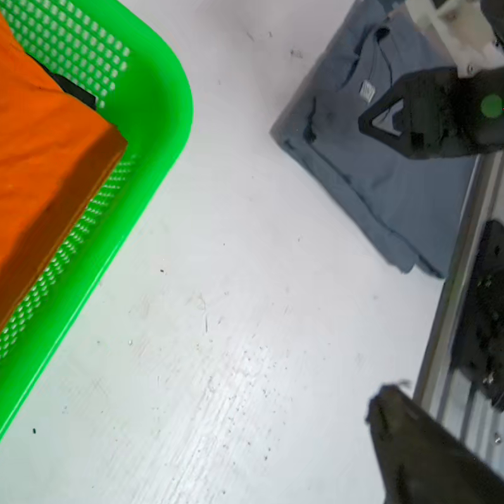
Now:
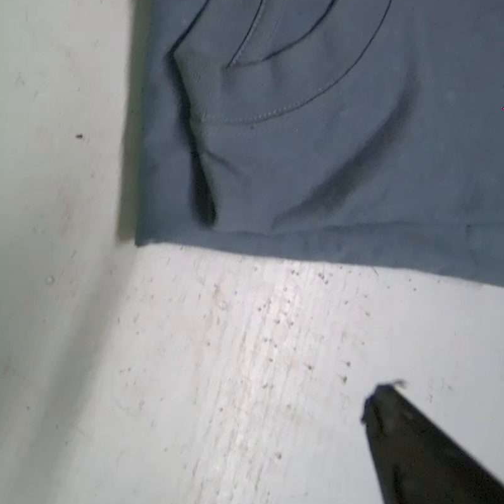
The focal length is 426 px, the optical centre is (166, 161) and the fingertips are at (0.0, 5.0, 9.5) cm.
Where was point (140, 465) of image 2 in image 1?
[150, 468]
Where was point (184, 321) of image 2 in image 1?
[190, 391]
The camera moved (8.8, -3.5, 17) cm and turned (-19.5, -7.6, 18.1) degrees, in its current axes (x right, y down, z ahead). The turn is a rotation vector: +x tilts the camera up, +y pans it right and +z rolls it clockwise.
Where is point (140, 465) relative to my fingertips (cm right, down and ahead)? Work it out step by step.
In image 1: (150, 468)
Lens distortion: small
Without the rotation = (150, 468) rotated by (19.5, 7.6, -18.1) degrees = (267, 274)
Shift in y = 274 - 465 = -191 px
Pixels from centre = 274 - 161 = 113 px
Depth = (focal length * move down - pixels from centre * move ahead) / shift = (426 * (-3.5) - 113 * 17) / (-191) = (-1491 - 1921) / (-191) = -3412 / (-191) = 17.9 cm
Right of the camera: about -1.1 cm
Down from the camera: about 12.0 cm
From the fingertips = (right, down, depth) - fingertips = (-1.1, 12.0, 17.9) - (0.0, 5.0, 9.5) = (-1.1, 7.0, 8.4) cm
Would the fingertips close on that exact spot? no
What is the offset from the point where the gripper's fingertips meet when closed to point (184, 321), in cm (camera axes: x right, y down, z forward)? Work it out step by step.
In image 1: (190, 391)
Lens distortion: small, but non-square pixels can throw off triangulation
Depth: about 18.0 cm
Right of the camera: about 0.8 cm
Down from the camera: about 6.3 cm
From the fingertips = (right, down, depth) - fingertips = (0.8, 6.3, 18.0) - (0.0, 5.0, 9.5) = (0.8, 1.3, 8.5) cm
Would the fingertips close on that exact spot? no
